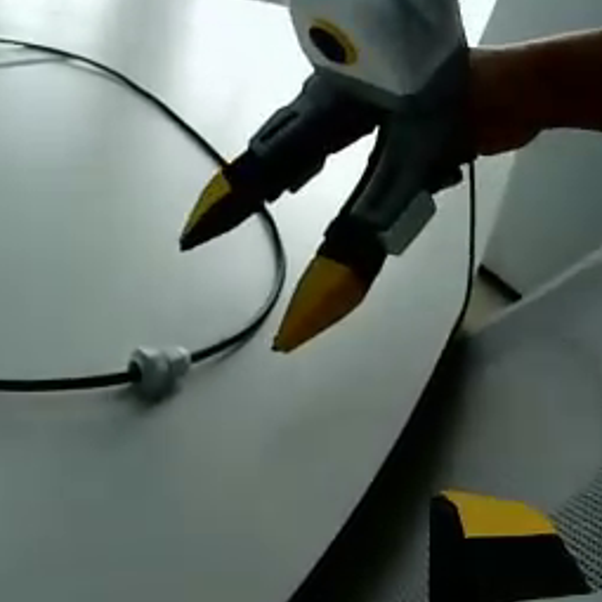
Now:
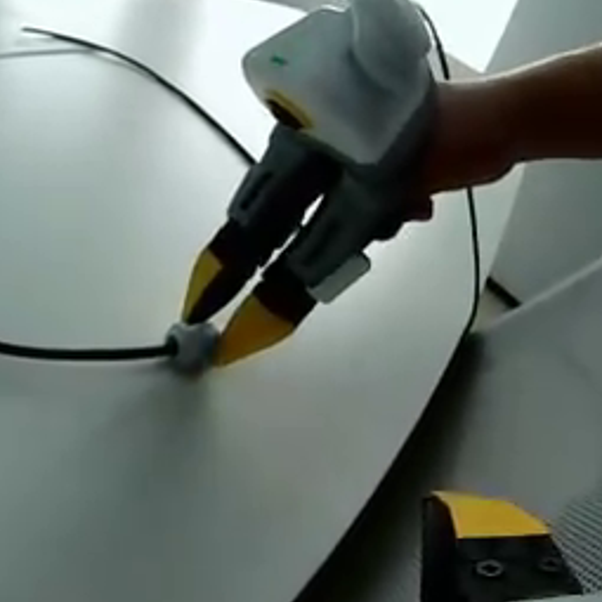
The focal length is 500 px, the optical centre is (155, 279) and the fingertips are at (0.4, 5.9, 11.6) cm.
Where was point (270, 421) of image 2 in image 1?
[243, 440]
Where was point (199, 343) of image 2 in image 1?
[162, 368]
